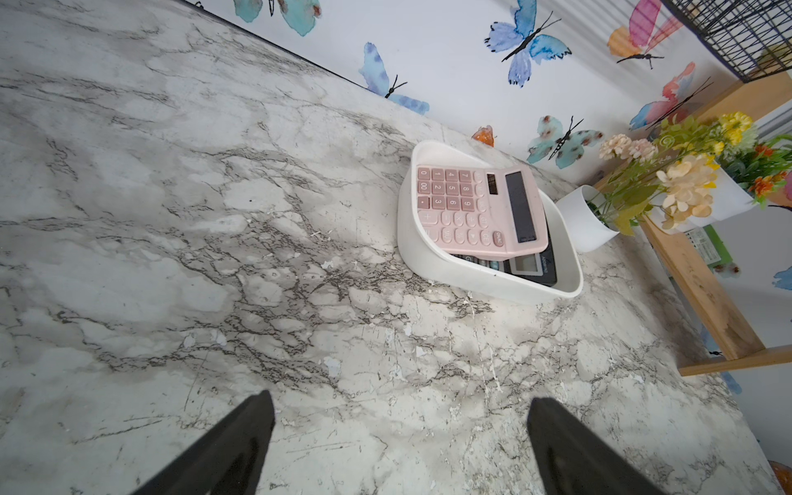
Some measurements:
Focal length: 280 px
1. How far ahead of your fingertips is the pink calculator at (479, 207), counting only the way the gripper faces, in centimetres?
Still 22.2 centimetres.
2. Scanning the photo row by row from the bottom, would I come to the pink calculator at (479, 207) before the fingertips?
No.
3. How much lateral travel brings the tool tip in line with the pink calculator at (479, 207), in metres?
0.086 metres right to line up with the pink calculator at (479, 207).
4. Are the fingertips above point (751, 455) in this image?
Yes.
